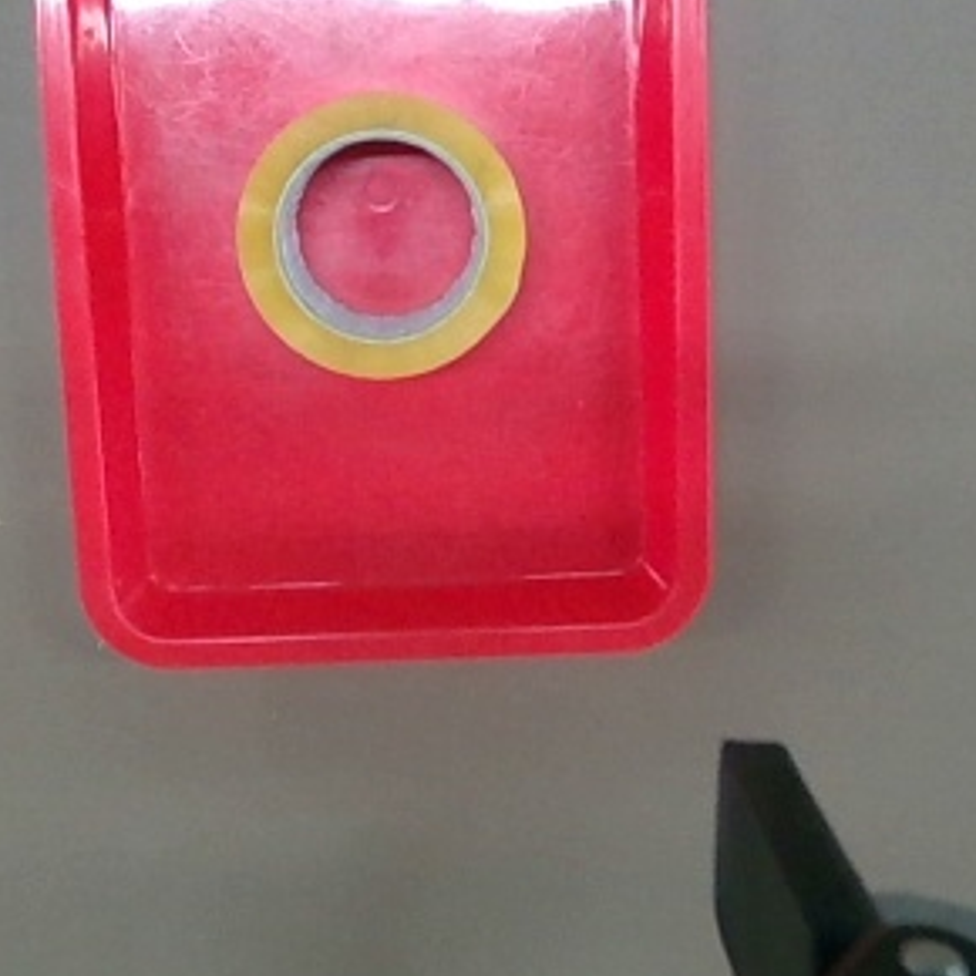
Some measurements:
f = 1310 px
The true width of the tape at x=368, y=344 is 4.4 inches.
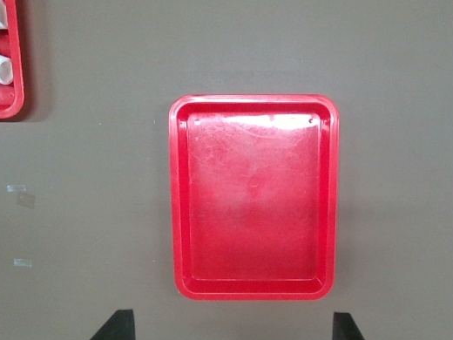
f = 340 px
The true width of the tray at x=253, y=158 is 10.3 inches.
